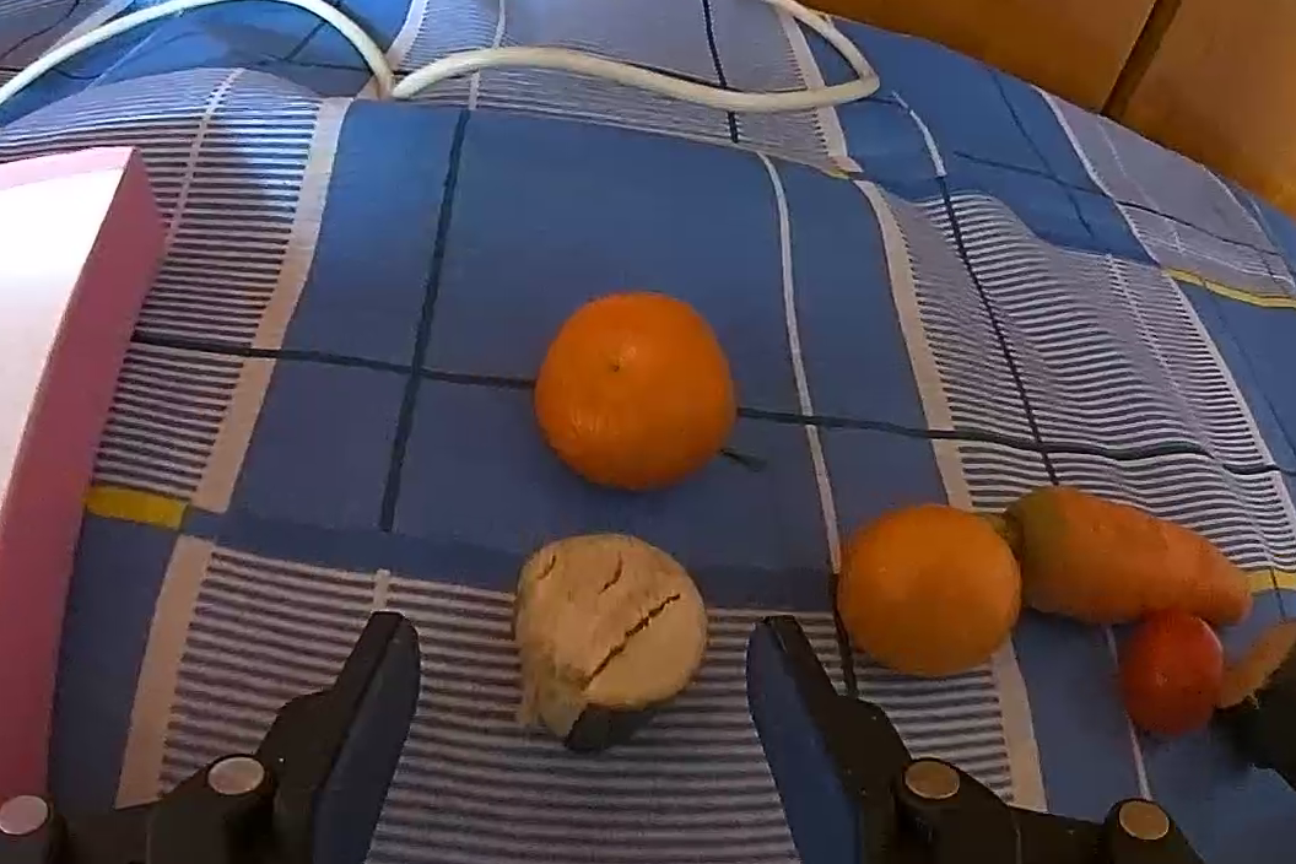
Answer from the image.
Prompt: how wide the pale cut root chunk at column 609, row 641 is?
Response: About 3.1 cm, judging by the image.

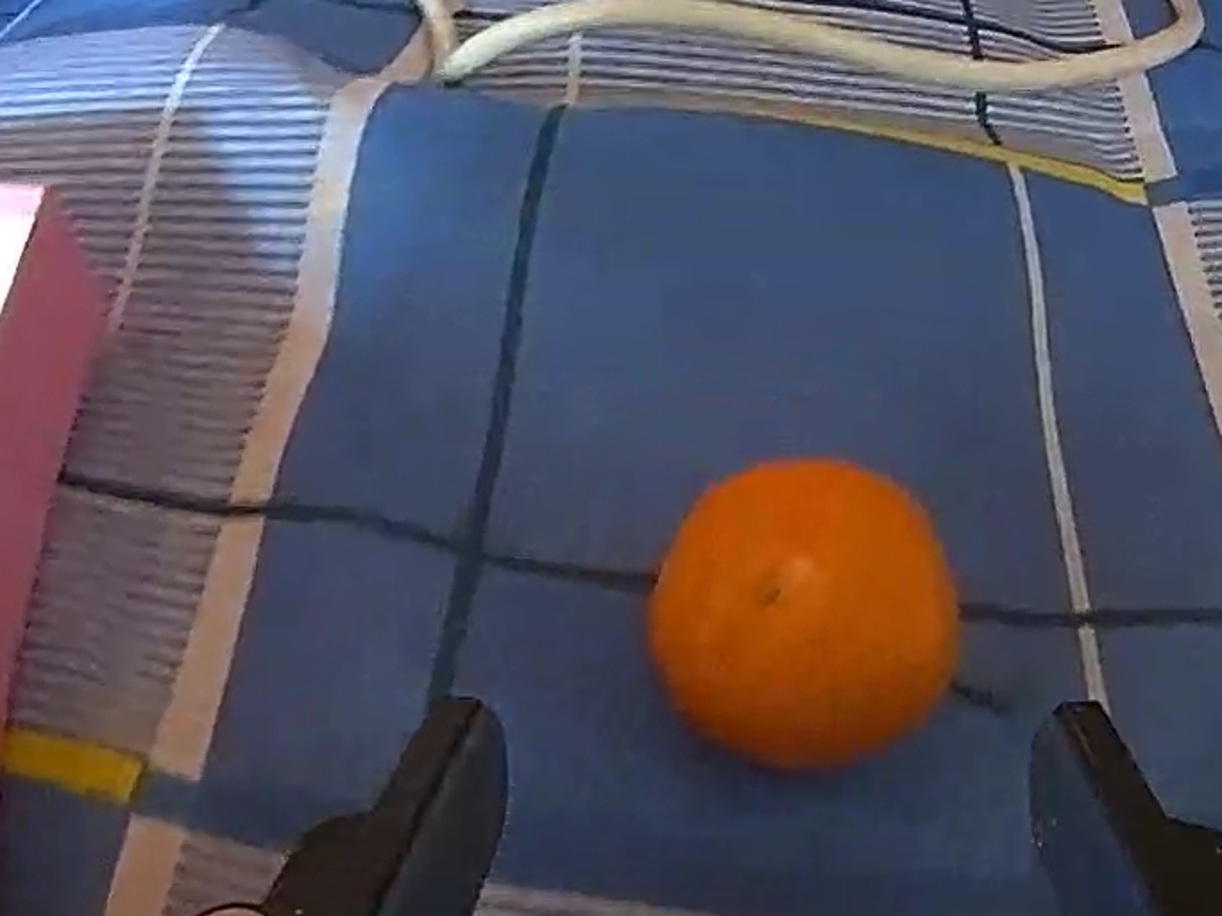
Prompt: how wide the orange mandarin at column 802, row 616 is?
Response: About 3.9 cm, judging by the image.

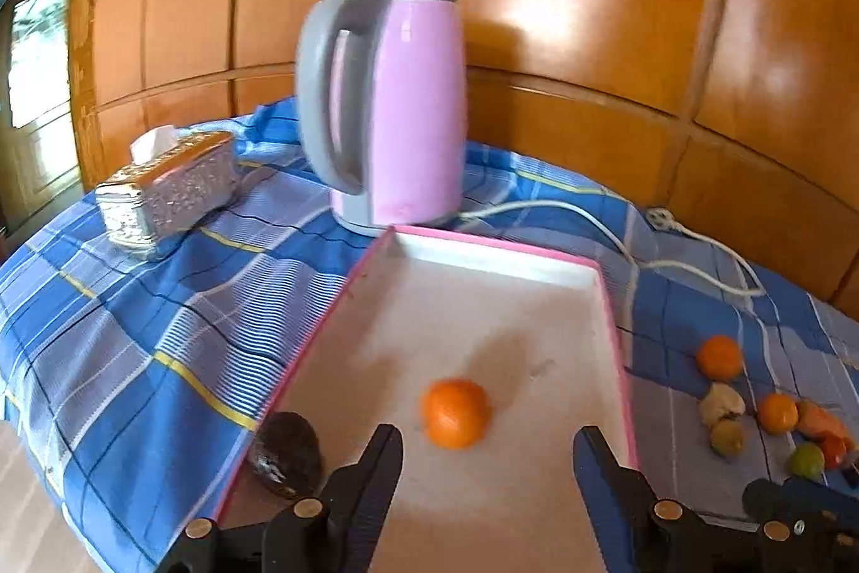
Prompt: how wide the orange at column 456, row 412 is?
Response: About 3.6 cm, judging by the image.

